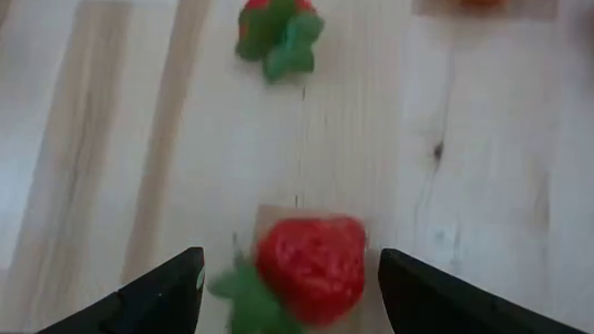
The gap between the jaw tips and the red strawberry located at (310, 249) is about 1.7 centimeters.
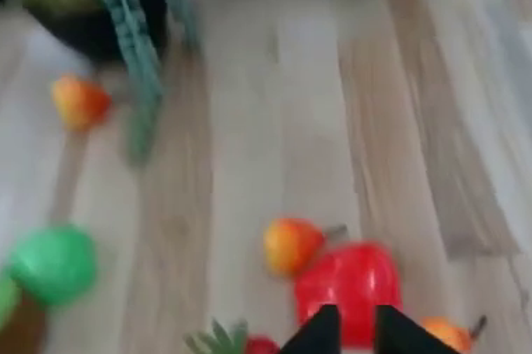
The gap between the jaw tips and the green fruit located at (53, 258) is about 20.4 centimeters.
